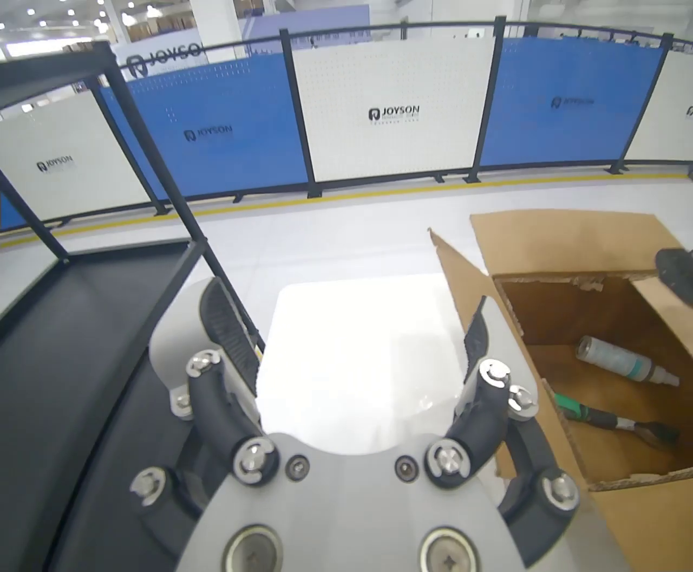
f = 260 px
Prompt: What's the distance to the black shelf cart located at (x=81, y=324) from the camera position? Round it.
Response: ~0.4m

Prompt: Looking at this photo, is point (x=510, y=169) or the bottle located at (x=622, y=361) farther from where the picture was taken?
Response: point (x=510, y=169)

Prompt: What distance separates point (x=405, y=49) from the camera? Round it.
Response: ~1.7m

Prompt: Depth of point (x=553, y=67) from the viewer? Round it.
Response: ~1.8m

